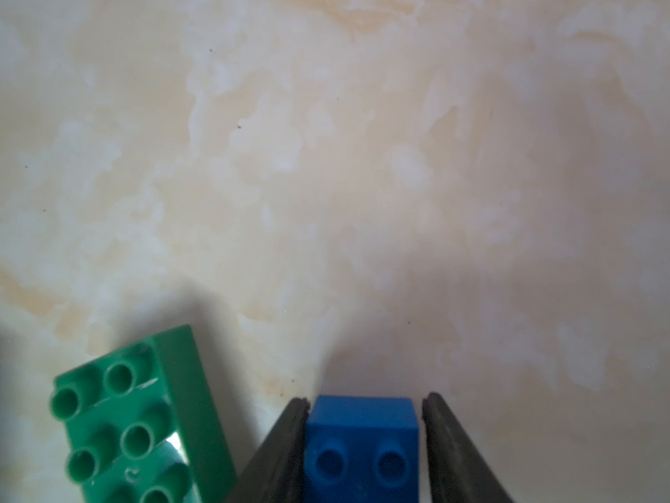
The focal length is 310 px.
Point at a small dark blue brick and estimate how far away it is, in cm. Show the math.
Pixel: (361, 446)
Edge pixels: (304, 459), (418, 461)
Size in pixels = √((418 − 304)² + (461 − 459)²) = 114 px
Real size ≈ 2.9 cm
Depth = focal length × real size / size in pixels = 310 × 2.9 / 114 = 7.9 cm
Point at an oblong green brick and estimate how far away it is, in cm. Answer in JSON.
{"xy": [136, 431], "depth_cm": 8.7}
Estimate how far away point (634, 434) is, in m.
0.102
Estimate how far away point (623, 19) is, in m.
0.118
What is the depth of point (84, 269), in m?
0.113
